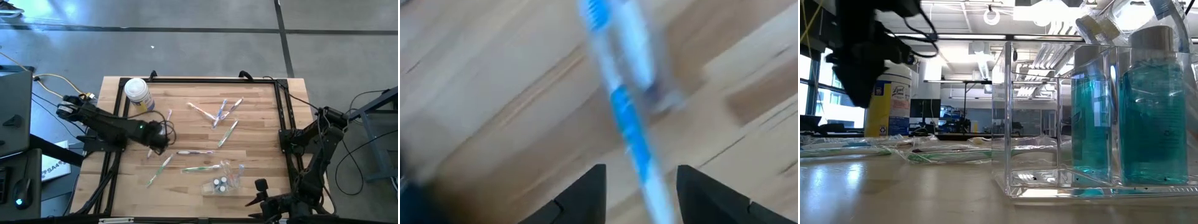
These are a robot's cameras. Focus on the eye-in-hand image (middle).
**Question:** Sideways, where's the blue-and-white wrapped toothbrush @ 626,120 compared to the fingertips?
**Answer:** left: 0.4 cm

**Question:** Along the gripper's pointing direction, would the blue-and-white wrapped toothbrush @ 626,120 lie beyond a 15 cm advance? Answer yes or no.
**Answer:** no

